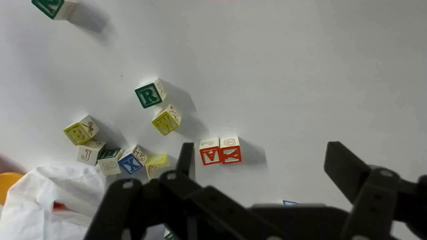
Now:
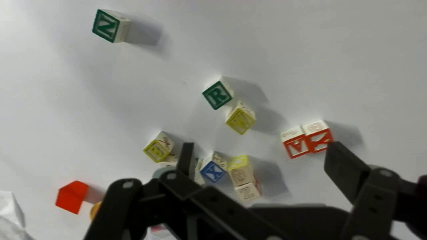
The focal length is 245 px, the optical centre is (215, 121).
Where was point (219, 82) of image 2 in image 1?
[153, 84]
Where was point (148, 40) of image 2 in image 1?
[92, 26]
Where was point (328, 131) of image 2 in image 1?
[238, 148]
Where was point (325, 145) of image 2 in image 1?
[234, 159]
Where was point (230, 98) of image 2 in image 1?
[160, 100]
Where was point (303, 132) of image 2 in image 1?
[218, 145]
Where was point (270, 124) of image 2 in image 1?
[193, 131]
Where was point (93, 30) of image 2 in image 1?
[33, 1]
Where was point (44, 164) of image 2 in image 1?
out of view
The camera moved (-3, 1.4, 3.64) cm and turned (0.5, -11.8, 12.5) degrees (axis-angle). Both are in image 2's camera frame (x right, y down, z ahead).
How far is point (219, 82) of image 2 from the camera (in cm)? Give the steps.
Same point in image 1: (153, 84)
Lens distortion: small
With the camera's turn undone = (153, 84) rotated by (-0.5, 11.8, -12.5) degrees = (198, 96)
Disparity in x = 198 - 219 = -21 px
Pixels from centre = 198 - 215 = -17 px
Depth = (focal length * move right - pixels from centre * move ahead) / disparity = (245 * (-3) - (-17) * 3.64) / (-21) = (-735 - (-61.88)) / (-21) = -673.12 / (-21) = 32.1 cm
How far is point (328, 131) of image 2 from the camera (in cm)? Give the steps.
Same point in image 1: (238, 148)
Lens distortion: small
With the camera's turn undone = (238, 148) rotated by (-0.5, 11.8, -12.5) degrees = (296, 140)
Disparity in x = 296 - 328 = -32 px
Pixels from centre = 296 - 215 = 81 px
Depth = (focal length * move right - pixels from centre * move ahead) / disparity = (245 * (-3) - 81 * 3.64) / (-32) = (-735 - 294.84) / (-32) = -1029.84 / (-32) = 32.2 cm
